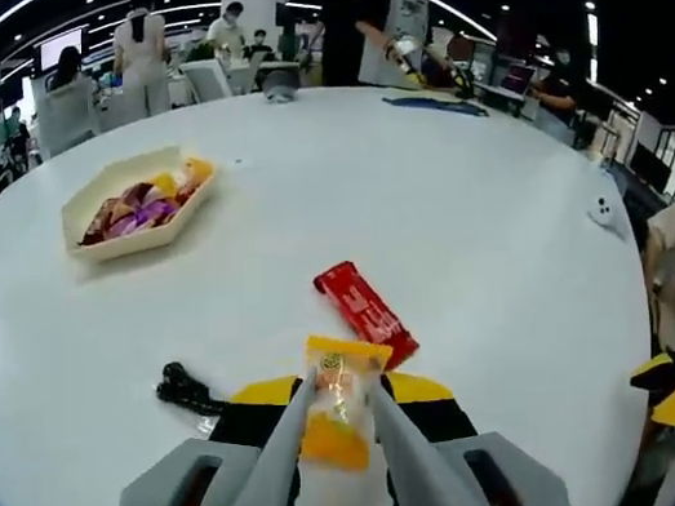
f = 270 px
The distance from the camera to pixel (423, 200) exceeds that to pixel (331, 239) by 5.2 cm.
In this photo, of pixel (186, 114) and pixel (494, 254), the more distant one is pixel (186, 114).
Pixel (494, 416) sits 12.2 cm from the camera.
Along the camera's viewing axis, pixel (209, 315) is 17.1 cm out.
